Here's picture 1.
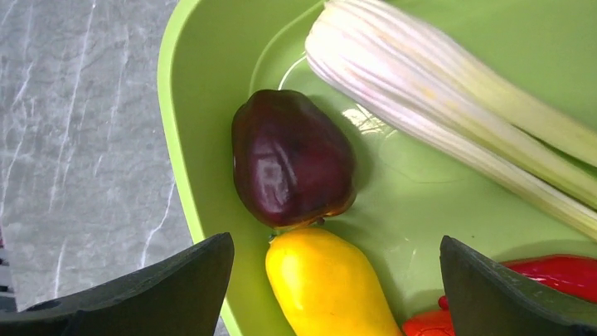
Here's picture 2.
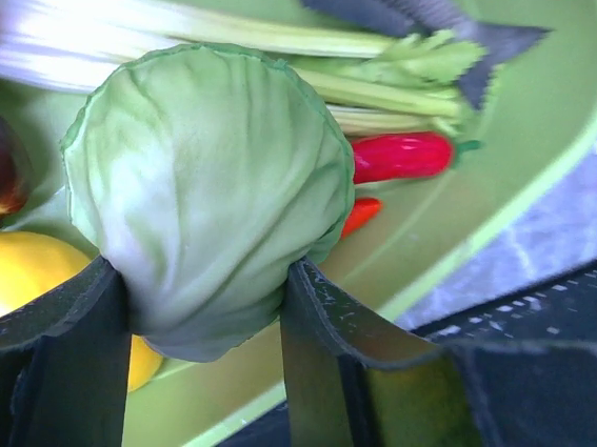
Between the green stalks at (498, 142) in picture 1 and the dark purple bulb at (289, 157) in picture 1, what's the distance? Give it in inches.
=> 4.4 inches
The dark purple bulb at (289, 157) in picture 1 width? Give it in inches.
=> 2.6 inches
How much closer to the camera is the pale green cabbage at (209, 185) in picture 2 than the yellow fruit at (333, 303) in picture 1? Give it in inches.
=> 4.0 inches
